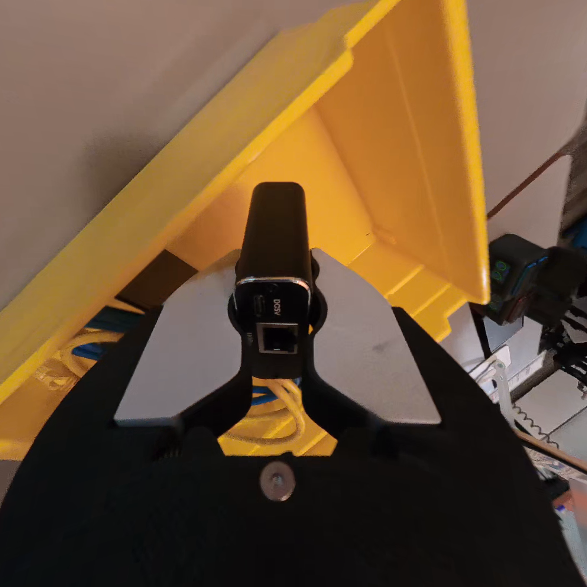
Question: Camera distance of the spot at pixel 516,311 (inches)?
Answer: 19.0 inches

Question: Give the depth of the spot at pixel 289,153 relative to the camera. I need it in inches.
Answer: 7.7 inches

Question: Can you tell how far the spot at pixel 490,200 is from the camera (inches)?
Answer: 13.6 inches

